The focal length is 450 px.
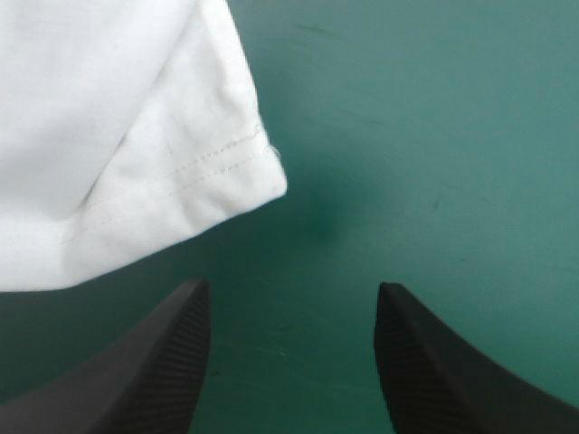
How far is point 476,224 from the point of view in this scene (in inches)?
6.39

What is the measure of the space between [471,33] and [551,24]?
0.089ft

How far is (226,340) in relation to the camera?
6.49 inches

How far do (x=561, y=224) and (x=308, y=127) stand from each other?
3.96 inches

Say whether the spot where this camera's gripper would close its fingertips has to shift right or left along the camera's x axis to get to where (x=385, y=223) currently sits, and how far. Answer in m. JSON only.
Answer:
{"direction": "right", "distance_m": 0.033}

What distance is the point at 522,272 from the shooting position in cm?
16.9

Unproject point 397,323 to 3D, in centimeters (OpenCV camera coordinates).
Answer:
(2.5, 2.9, 10.2)

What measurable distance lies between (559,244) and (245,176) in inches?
4.72

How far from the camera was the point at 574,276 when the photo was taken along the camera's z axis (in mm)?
171

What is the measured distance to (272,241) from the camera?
0.157 metres

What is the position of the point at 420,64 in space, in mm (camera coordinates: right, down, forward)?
(43, -43, 147)

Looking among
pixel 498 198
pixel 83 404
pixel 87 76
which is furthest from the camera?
pixel 498 198

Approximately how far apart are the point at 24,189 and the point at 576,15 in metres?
0.182

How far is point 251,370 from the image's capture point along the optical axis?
0.554 ft

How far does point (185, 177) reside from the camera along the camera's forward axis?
5.54 inches

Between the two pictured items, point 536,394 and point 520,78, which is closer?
point 536,394

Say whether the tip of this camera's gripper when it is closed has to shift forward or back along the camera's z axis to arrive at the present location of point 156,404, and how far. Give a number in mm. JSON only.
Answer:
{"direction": "back", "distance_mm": 43}

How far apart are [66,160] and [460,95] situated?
0.415 feet

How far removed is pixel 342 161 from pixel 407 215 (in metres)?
0.031

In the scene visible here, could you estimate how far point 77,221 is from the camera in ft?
0.457

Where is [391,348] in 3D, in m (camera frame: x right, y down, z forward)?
(0.024, 0.036, 0.107)

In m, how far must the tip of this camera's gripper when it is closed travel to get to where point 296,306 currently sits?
0.043

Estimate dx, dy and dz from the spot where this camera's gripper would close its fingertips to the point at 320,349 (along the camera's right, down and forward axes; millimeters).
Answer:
(11, 26, 47)

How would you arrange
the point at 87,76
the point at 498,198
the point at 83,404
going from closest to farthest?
1. the point at 83,404
2. the point at 87,76
3. the point at 498,198

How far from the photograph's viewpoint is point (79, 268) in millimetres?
138

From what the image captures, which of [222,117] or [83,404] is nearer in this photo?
[83,404]
